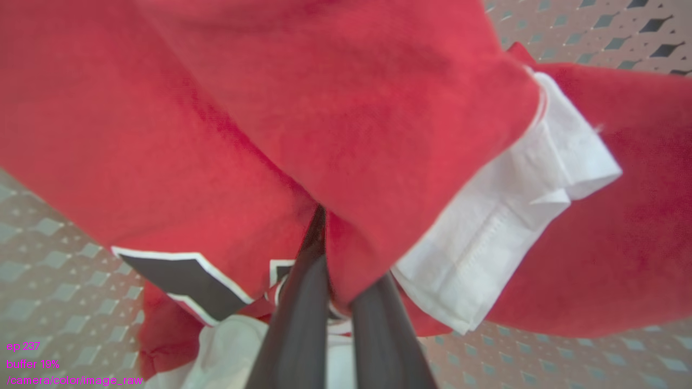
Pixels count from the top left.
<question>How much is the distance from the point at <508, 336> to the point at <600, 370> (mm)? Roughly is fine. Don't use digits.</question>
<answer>Forty-six millimetres.</answer>
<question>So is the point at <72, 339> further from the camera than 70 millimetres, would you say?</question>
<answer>Yes.</answer>
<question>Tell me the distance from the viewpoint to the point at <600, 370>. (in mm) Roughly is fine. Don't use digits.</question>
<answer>One hundred eighteen millimetres.</answer>
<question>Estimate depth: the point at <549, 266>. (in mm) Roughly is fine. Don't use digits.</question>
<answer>One hundred four millimetres.</answer>
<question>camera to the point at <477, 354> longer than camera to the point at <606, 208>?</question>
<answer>Yes.</answer>
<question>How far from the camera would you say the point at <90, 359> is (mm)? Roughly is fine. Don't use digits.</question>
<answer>Ninety-three millimetres.</answer>
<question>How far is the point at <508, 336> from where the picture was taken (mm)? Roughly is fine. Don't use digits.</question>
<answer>One hundred fifty-eight millimetres.</answer>
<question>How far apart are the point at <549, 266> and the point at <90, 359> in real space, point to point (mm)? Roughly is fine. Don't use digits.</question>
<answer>One hundred eighty-three millimetres.</answer>
